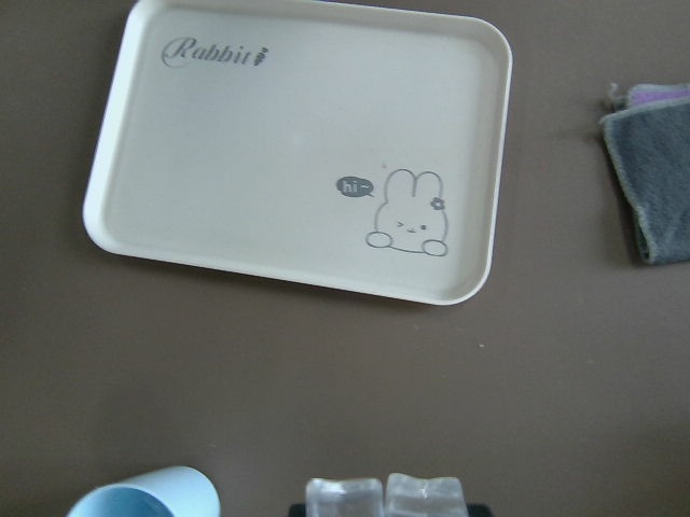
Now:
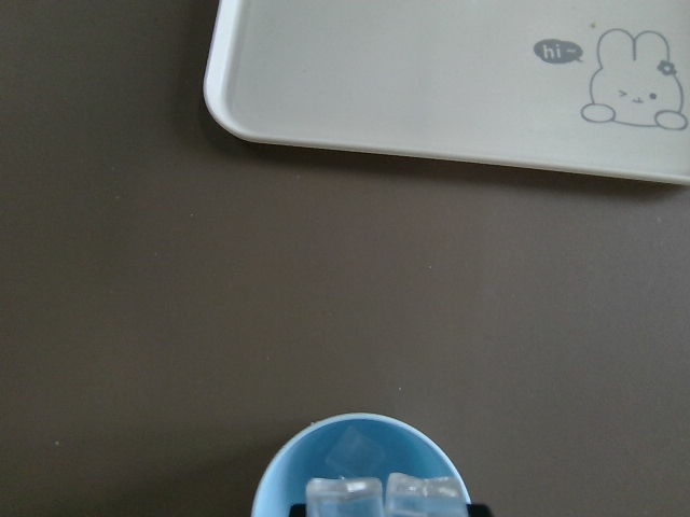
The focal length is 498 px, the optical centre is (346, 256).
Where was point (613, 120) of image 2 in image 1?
[390, 246]
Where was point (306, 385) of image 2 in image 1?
[144, 440]
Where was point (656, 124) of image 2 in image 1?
[422, 251]
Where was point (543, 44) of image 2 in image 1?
[344, 180]
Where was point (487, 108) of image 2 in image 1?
[295, 232]
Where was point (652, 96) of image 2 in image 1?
[423, 227]
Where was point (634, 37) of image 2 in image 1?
[416, 176]
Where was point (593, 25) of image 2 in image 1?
[385, 165]
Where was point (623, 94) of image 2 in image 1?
[401, 224]
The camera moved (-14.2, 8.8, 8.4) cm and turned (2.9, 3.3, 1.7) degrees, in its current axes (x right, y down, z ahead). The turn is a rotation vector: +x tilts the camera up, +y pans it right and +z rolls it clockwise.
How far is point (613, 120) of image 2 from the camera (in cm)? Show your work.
In image 1: (390, 246)
Lens distortion: small
With the camera's turn undone = (390, 246) rotated by (-2.9, -3.3, -1.7) degrees = (361, 270)
Disparity in x = 361 - 613 = -252 px
Pixels from centre = 361 - 346 = 15 px
Depth = (focal length * move right - pixels from centre * move ahead) / disparity = (498 * (-14.2) - 15 * 8.4) / (-252) = (-7071.6 - 126) / (-252) = -7197.6 / (-252) = 28.6 cm
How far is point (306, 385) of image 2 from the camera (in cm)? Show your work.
In image 1: (144, 440)
Lens distortion: small
With the camera's turn undone = (144, 440) rotated by (-2.9, -3.3, -1.7) degrees = (111, 481)
Disparity in x = 111 - 306 = -195 px
Pixels from centre = 111 - 346 = -235 px
Depth = (focal length * move right - pixels from centre * move ahead) / disparity = (498 * (-14.2) - (-235) * 8.4) / (-195) = (-7071.6 - (-1974)) / (-195) = -5097.6 / (-195) = 26.1 cm
